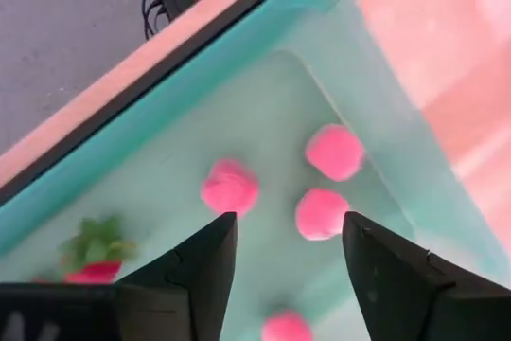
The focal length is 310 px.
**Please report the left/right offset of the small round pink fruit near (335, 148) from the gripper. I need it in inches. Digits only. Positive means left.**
-1.2

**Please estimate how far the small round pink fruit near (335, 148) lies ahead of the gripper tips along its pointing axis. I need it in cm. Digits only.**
7.1

